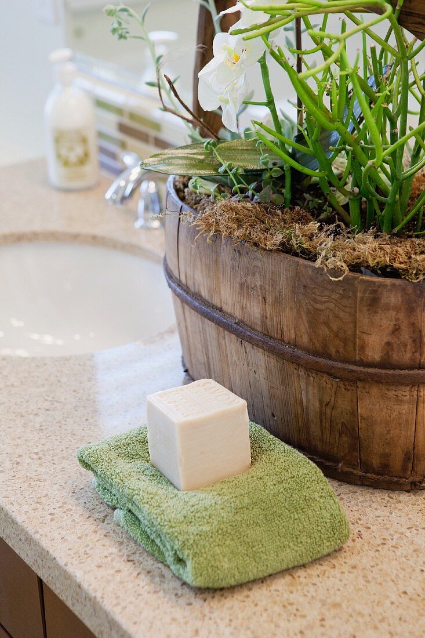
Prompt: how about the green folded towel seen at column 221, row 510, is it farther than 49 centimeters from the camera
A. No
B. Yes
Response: B

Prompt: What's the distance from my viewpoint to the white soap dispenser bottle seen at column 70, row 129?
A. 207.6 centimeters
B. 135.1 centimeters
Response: B

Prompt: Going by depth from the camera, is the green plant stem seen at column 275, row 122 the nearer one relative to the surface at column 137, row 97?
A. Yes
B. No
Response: A

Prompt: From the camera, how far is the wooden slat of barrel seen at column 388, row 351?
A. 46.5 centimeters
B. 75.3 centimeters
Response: B

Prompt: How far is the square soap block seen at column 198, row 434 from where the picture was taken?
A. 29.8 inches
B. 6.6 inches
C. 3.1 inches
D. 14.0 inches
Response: A

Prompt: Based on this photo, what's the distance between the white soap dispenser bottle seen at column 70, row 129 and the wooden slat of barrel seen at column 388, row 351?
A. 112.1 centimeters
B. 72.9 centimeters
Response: B

